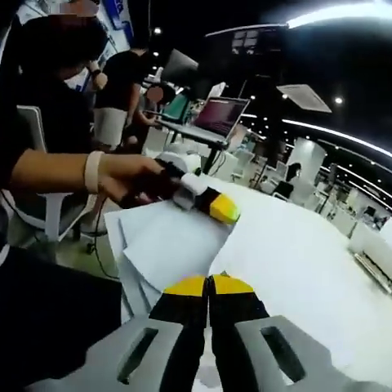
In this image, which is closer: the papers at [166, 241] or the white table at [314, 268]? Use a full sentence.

Comparing how far the papers at [166, 241] and the white table at [314, 268] are from the camera, the nearer is the papers.

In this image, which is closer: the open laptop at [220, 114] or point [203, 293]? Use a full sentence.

Comparing how far the open laptop at [220, 114] and point [203, 293] are from the camera, the nearer is point [203, 293].

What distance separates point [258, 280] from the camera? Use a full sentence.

The range from the camera to point [258, 280] is 220 mm.

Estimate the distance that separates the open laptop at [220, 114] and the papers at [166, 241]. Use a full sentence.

Going straight from the open laptop at [220, 114] to the papers at [166, 241] covers 826 mm.

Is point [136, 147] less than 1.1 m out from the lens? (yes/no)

no

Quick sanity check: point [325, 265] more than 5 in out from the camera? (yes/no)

yes

